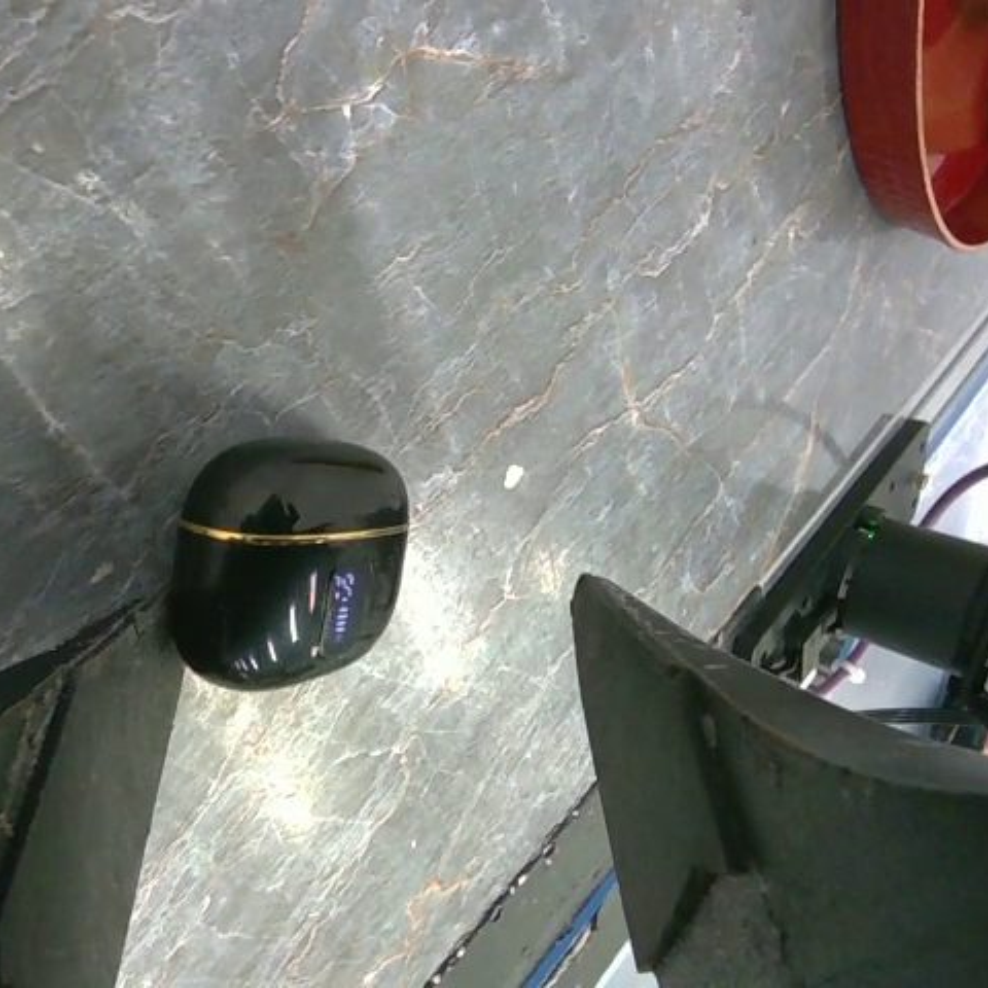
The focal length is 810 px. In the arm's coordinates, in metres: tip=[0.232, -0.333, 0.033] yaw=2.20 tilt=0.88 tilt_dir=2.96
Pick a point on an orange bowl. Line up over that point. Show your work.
Orange bowl: pixel (902, 97)
Spot straight below the gripper: (375, 597)
Offset right in the image ≈ 0.229 m
Offset up in the image ≈ 0.105 m
Image right, in the arm's axes = (cos(yaw), sin(yaw)) = (cos(2.20), sin(2.20)) = (-0.589, 0.808)
Image up, in the arm's axes = (-sin(yaw), cos(yaw)) = (-0.808, -0.589)
Move = offset right × image right + offset up × image up = 0.229 × (-0.589, 0.808) + 0.105 × (-0.808, -0.589) = (-0.220, 0.123) m
Target = tip + move = (0.232, -0.333) + (-0.220, 0.123) = (0.012, -0.210) m
Distance to move = √((-0.220)² + 0.123²) = 0.252 m
Lined up to begin with (within 0.02 m)? 0.252 ≥ 0.02, so no
